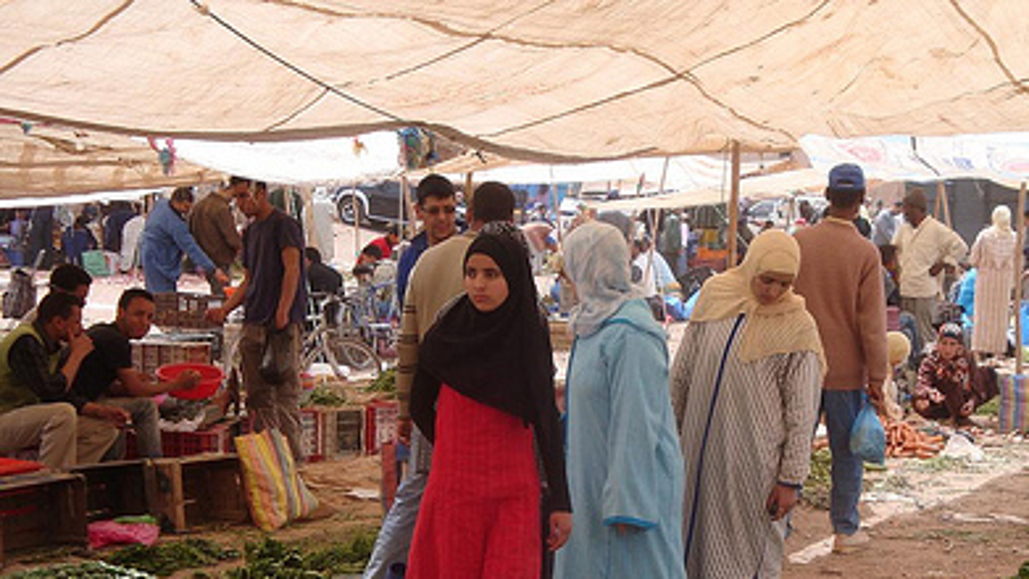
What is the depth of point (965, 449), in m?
13.914
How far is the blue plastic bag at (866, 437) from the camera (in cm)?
850.0
